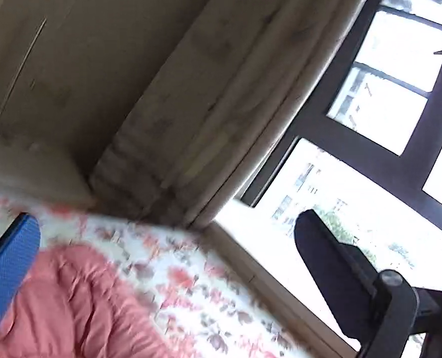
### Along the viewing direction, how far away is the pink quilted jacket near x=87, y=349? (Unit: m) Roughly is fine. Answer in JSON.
{"estimate_m": 0.25}

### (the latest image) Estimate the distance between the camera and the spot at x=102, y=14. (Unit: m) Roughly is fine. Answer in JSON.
{"estimate_m": 1.03}

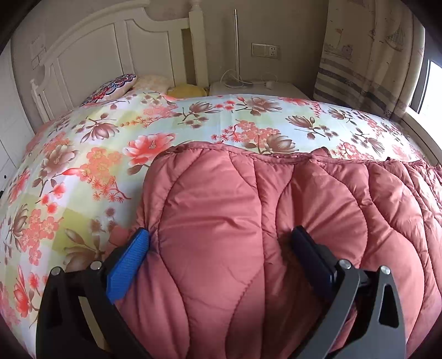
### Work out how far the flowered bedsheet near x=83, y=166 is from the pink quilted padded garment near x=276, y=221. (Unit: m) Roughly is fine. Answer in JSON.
{"estimate_m": 0.26}

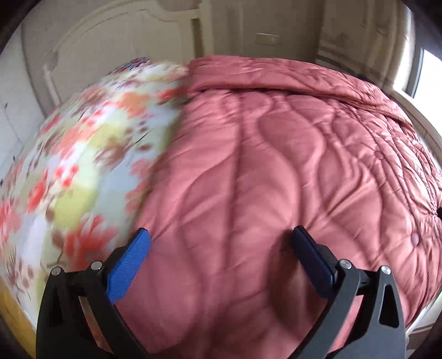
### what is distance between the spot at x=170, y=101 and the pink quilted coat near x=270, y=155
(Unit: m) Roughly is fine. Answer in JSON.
{"estimate_m": 0.22}

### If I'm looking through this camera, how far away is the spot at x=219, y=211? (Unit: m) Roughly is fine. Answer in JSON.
{"estimate_m": 0.12}

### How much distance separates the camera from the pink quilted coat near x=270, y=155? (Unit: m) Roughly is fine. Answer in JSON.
{"estimate_m": 0.15}

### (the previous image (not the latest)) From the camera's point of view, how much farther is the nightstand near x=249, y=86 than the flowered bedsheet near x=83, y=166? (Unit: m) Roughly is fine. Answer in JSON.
{"estimate_m": 0.62}

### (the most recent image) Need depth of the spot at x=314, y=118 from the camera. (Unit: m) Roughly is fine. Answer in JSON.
{"estimate_m": 0.20}

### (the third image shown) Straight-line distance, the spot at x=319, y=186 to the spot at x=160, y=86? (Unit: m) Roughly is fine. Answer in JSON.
{"estimate_m": 0.35}

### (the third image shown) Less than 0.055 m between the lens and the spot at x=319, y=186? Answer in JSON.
{"estimate": false}

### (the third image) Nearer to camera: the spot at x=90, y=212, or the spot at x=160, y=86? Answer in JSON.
{"estimate": "spot at x=90, y=212"}

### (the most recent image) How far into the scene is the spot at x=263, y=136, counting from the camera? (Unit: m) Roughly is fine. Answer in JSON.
{"estimate_m": 0.17}

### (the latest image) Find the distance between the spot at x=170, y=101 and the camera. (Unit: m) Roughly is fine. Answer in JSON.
{"estimate_m": 0.28}

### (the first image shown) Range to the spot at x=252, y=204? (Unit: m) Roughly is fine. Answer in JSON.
{"estimate_m": 1.36}

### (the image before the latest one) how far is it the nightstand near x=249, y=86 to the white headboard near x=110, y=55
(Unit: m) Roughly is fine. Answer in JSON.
{"estimate_m": 0.87}

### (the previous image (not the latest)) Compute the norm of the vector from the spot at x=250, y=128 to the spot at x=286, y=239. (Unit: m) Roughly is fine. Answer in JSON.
{"estimate_m": 0.20}

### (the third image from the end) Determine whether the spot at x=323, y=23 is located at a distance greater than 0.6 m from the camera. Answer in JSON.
{"estimate": true}

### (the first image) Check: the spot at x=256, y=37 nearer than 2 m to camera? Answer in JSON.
{"estimate": true}

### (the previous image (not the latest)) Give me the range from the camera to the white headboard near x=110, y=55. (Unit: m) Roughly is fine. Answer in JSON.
{"estimate_m": 0.66}

